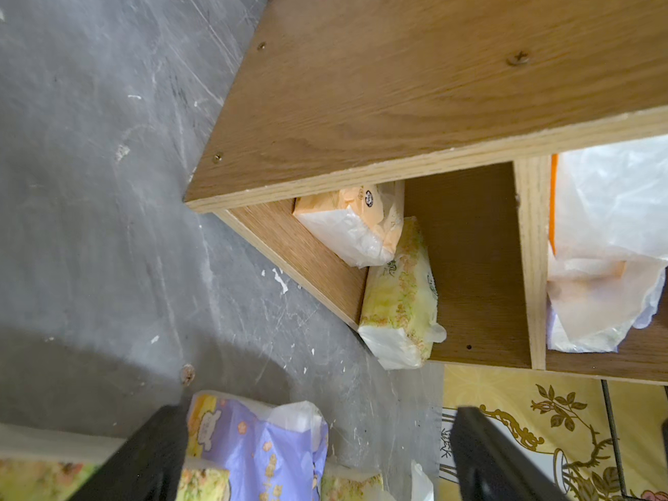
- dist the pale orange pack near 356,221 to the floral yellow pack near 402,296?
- 4.3 in.
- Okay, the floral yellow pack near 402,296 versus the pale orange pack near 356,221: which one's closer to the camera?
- The pale orange pack.
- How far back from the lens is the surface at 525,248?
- 6.8 in.
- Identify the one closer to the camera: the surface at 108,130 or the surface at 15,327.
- The surface at 15,327.
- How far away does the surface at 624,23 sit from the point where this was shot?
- 4.5 in.
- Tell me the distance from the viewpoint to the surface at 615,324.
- 9.6 in.
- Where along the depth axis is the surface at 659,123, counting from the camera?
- 4.0 in.
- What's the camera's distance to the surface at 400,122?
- 5.5 in.
